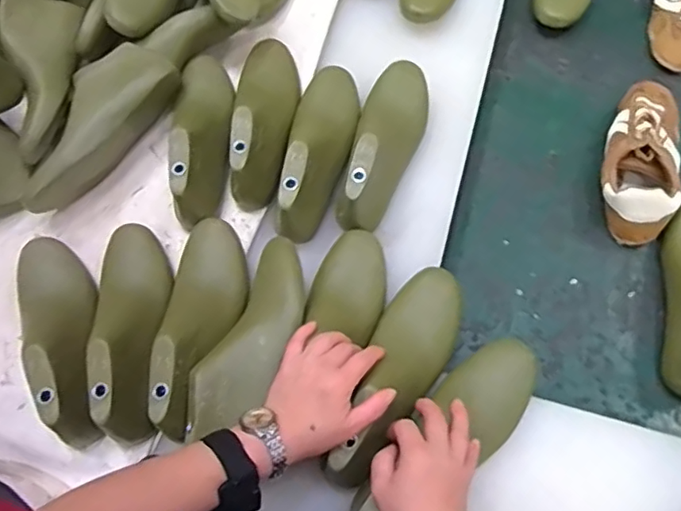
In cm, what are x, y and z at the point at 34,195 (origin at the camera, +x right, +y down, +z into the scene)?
(-35.3, -6.9, 67.1)

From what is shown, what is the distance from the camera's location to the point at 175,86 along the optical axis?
0.750m

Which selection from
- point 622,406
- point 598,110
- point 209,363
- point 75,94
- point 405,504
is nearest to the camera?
point 405,504

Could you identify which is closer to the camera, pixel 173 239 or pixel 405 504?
pixel 405 504

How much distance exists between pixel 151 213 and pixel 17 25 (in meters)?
0.316

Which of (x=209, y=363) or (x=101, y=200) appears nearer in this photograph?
(x=209, y=363)

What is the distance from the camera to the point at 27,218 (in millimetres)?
732

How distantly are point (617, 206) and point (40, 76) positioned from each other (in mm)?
744

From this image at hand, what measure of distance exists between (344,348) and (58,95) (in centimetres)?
51.2

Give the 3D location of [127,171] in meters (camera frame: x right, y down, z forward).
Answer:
(-0.277, -0.109, 0.756)

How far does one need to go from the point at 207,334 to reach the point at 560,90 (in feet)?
1.971

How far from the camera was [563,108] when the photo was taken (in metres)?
0.824

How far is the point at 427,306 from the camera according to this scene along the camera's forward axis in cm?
63.0

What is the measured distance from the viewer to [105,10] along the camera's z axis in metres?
0.746

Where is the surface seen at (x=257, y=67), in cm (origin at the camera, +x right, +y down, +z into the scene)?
(-10.8, -24.5, 75.9)

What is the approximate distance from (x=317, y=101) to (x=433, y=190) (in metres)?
0.188

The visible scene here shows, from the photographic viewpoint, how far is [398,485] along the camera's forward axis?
480mm

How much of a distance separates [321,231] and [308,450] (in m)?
0.291

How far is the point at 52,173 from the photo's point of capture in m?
0.674

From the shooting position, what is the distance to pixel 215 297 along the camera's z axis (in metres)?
0.619

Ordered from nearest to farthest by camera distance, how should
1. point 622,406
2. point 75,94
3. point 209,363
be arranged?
point 209,363, point 622,406, point 75,94

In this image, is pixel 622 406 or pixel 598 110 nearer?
pixel 622 406

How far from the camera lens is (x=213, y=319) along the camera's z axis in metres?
0.606
